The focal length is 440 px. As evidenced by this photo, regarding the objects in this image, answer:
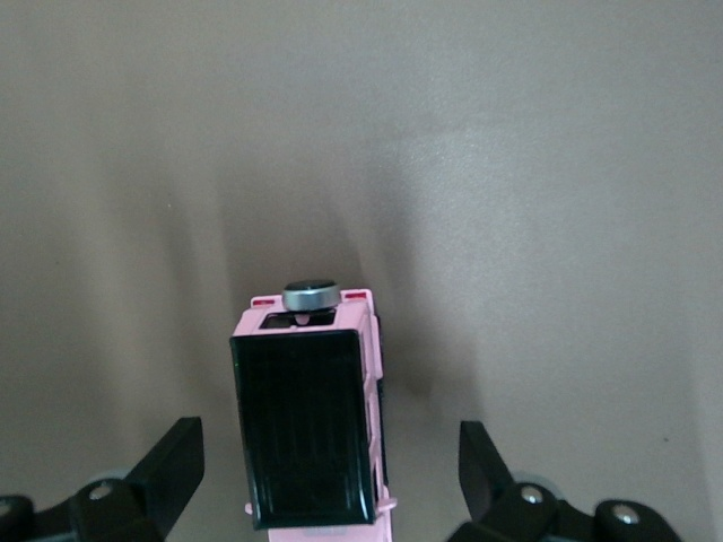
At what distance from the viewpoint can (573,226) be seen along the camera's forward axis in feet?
0.607

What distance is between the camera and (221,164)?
186 mm

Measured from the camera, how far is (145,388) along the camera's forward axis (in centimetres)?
19.9

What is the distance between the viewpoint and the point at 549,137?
0.181 metres

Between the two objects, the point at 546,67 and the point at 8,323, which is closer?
the point at 546,67

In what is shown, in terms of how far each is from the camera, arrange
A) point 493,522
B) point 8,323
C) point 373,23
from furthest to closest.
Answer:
point 8,323 → point 373,23 → point 493,522

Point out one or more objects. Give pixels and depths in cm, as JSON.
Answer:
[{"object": "jeep", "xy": [311, 424], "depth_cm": 13.8}]

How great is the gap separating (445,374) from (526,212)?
78 mm

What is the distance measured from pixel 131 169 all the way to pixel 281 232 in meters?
0.070

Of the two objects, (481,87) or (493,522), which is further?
(481,87)

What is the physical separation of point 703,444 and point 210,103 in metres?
0.264

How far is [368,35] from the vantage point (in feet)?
0.584

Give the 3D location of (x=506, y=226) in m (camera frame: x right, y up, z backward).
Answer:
(0.061, 0.020, -0.186)

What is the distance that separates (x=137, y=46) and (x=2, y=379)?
16.3 cm

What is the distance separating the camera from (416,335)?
7.59 inches

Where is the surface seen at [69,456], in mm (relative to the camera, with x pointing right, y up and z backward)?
(-139, -87, -205)

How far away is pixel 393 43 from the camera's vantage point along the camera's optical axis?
17.8 cm

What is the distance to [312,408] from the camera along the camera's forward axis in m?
0.137
